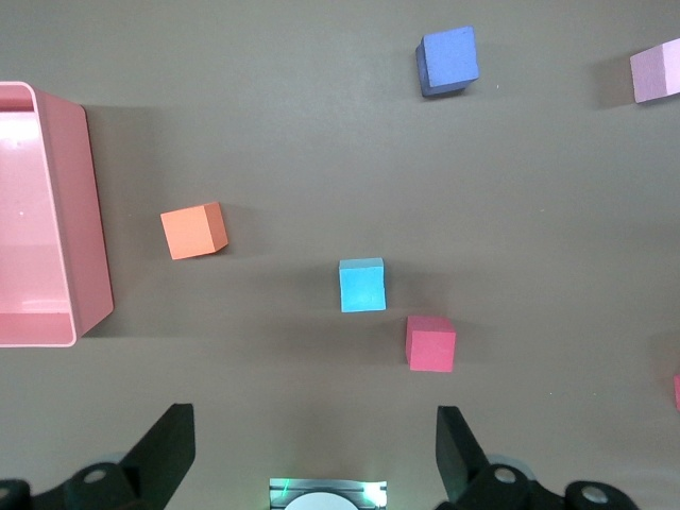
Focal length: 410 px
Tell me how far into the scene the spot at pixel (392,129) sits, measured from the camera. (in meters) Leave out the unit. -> 0.557
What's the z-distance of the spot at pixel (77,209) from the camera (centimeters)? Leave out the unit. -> 53.1
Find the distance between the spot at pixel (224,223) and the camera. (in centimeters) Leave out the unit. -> 59.1
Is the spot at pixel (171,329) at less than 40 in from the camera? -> Yes
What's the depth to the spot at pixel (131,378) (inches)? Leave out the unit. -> 25.5
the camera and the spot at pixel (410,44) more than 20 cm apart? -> Yes
